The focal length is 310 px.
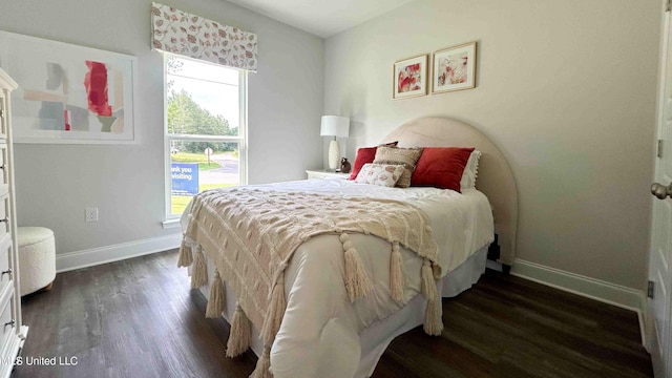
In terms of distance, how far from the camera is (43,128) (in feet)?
7.77

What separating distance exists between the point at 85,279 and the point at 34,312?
508 millimetres

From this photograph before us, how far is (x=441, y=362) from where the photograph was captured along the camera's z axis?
1458mm

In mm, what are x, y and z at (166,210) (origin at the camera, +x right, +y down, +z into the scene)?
(-1705, 216, 3088)

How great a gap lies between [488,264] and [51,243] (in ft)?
11.0

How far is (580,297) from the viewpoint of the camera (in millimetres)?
2162

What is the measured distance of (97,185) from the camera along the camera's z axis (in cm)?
266

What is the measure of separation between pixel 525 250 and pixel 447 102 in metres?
1.48

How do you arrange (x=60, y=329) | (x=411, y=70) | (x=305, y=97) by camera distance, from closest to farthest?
(x=60, y=329), (x=411, y=70), (x=305, y=97)

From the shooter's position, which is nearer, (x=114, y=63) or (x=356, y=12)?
(x=114, y=63)

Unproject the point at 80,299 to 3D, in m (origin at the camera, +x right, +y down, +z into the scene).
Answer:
(-1.68, 0.73, 2.02)

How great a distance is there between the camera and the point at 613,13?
2.01m

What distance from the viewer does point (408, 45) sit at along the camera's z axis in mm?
3232

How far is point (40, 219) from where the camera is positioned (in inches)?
94.8

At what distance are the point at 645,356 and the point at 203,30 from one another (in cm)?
405

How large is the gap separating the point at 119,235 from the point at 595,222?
385cm

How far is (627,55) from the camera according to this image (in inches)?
77.7

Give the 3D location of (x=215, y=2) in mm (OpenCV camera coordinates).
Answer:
(-1252, -1940, 3197)

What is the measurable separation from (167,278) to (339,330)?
183 cm

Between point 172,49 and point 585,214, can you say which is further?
point 172,49

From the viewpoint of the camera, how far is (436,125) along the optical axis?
9.67ft

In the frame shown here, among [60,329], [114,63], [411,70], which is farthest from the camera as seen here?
[411,70]
